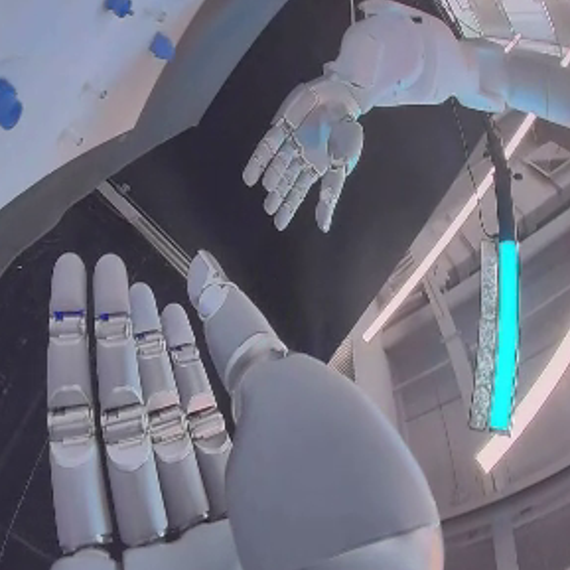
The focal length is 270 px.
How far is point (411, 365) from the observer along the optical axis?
281.3cm

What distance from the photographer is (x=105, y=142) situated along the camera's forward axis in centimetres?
22.3

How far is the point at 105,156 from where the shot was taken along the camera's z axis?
24.1 cm

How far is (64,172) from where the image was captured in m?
0.174

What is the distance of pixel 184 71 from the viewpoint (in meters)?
0.298

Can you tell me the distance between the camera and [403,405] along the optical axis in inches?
108.18

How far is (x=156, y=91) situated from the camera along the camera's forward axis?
0.868 feet

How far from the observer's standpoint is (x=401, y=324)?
2994 millimetres

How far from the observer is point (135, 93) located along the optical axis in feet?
0.716
